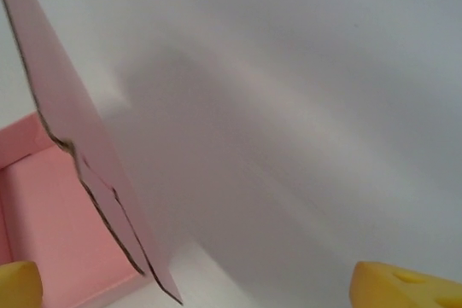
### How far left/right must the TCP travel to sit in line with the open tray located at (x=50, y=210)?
Left 11.4 centimeters

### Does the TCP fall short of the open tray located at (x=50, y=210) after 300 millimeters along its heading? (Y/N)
N

